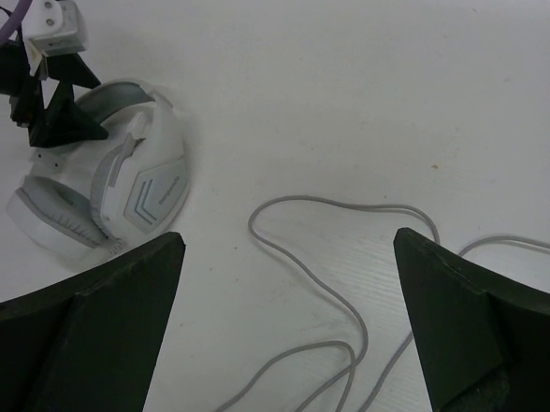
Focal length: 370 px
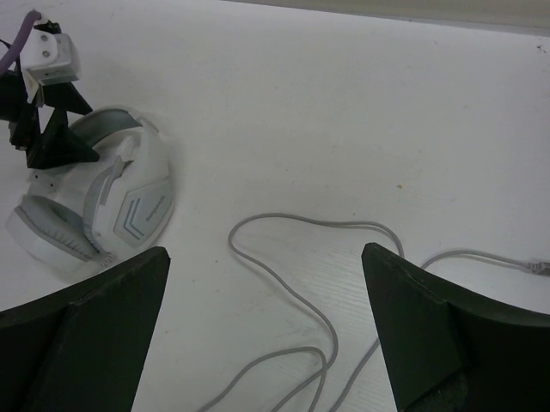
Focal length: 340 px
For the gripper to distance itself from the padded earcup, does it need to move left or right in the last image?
Right.
